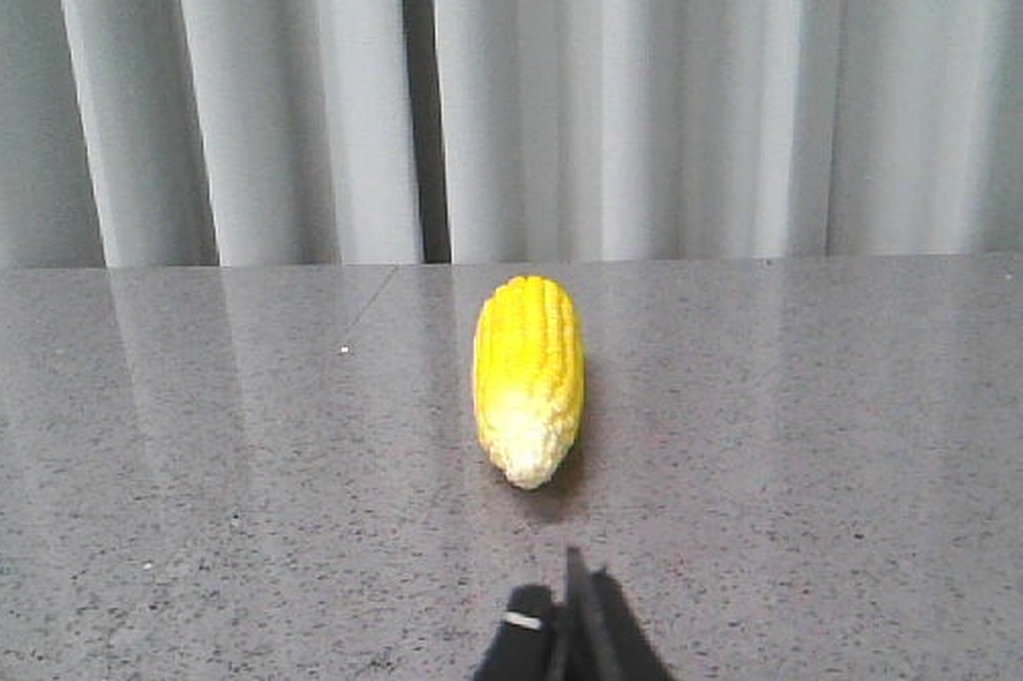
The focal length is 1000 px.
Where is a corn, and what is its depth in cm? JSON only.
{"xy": [531, 379], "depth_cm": 38.8}
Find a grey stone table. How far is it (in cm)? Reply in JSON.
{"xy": [924, 529], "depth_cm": 35.1}
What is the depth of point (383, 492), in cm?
38.9
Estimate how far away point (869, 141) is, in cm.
71.8
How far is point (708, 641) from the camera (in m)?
0.292
